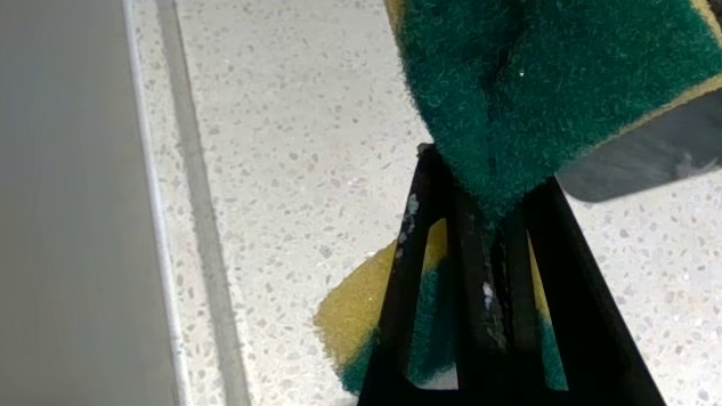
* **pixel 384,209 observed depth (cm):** 34
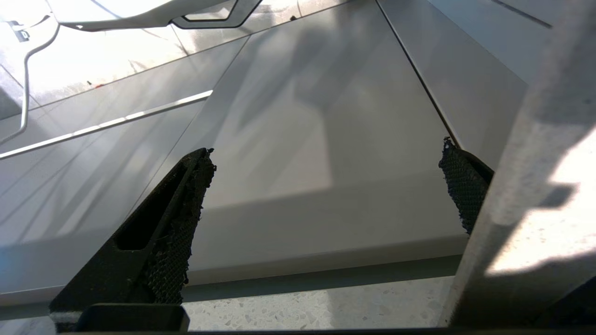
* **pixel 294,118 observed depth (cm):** 37
